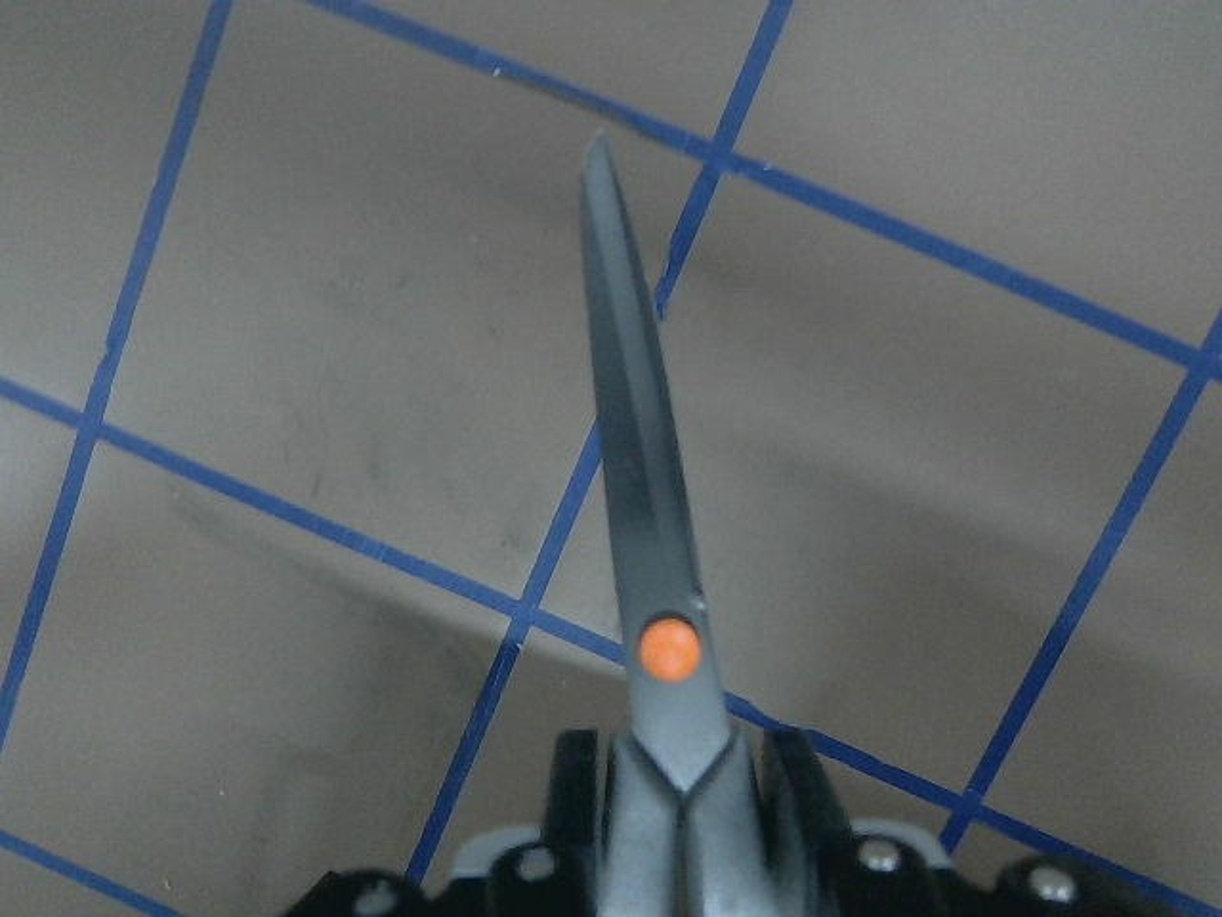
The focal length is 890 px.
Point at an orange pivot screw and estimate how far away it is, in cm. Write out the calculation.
Pixel: (669, 640)
Edge pixels: (671, 618), (671, 681)
Span in pixels = 681 − 618 = 63 px
Real span ≈ 1.1 cm
Depth = focal length × real span / span in pixels = 890 × 1.1 / 63 = 15.5 cm
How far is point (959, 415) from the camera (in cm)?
41.2
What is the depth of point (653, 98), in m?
0.40
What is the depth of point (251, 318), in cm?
43.1
